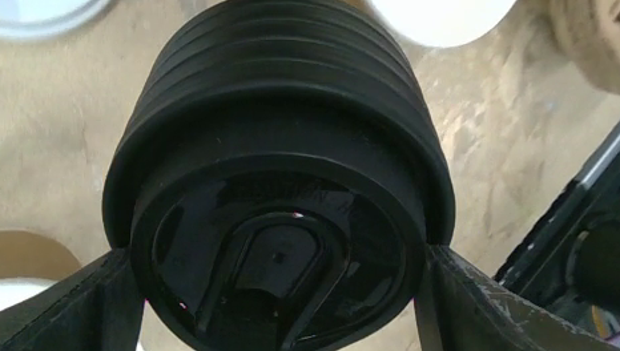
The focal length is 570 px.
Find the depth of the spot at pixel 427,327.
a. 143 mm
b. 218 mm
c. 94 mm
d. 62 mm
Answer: a.
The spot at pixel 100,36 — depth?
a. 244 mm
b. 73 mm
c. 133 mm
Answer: a.
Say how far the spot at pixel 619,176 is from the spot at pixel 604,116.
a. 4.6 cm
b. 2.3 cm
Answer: a.
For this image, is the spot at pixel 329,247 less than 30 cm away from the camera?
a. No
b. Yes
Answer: b.
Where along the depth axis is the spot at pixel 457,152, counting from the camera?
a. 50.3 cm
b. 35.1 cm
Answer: b.
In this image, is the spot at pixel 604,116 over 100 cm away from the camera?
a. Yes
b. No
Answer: b.
